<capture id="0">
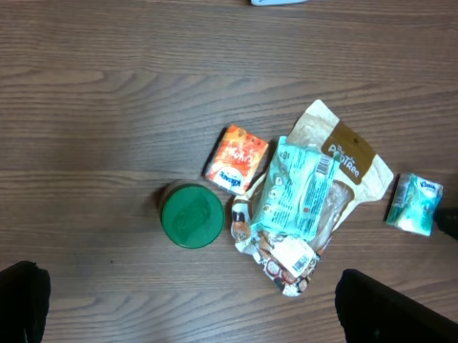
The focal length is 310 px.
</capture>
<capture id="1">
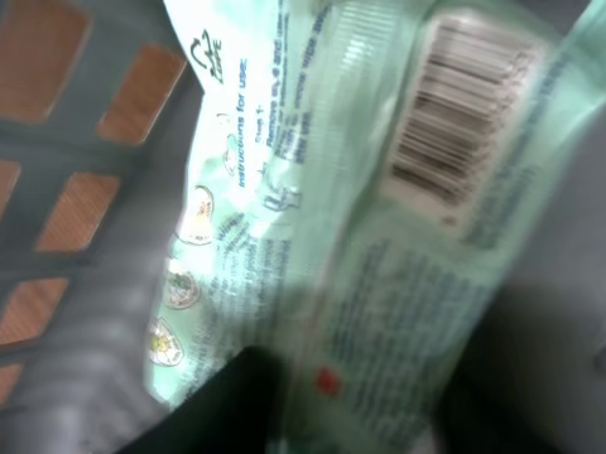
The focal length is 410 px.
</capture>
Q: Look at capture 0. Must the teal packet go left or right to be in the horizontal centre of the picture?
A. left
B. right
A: A
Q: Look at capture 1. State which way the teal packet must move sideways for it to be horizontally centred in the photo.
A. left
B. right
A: A
